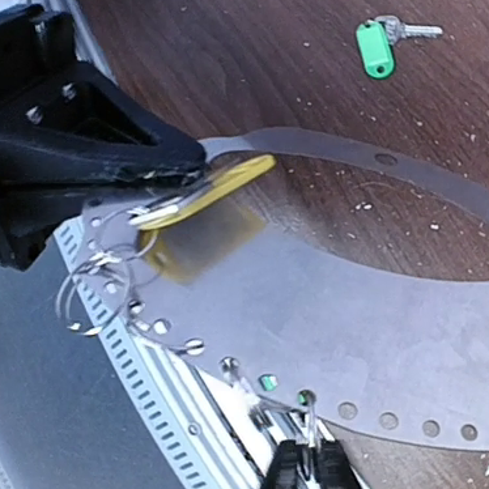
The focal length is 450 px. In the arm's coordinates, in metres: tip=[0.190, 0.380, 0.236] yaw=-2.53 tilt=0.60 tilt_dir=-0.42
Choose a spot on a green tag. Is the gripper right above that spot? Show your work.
Green tag: pixel (373, 43)
Going straight down, the gripper lands at: (413, 325)
Offset right in the image ≈ -0.018 m
Offset up in the image ≈ 0.210 m
Image right, in the arm's axes = (cos(yaw), sin(yaw)) = (cos(-2.53), sin(-2.53)) = (-0.819, -0.574)
Image up, in the arm's axes = (-sin(yaw), cos(yaw)) = (0.574, -0.819)
Move = offset right × image right + offset up × image up = -0.018 × (-0.819, -0.574) + 0.210 × (0.574, -0.819) = (0.135, -0.162) m
Goal = tip + move = (0.190, 0.380) + (0.135, -0.162) = (0.325, 0.218) m
Distance to move = √(0.135² + (-0.162)²) = 0.211 m
Lined up (within 0.02 m)? 0.211 ≥ 0.02, so no
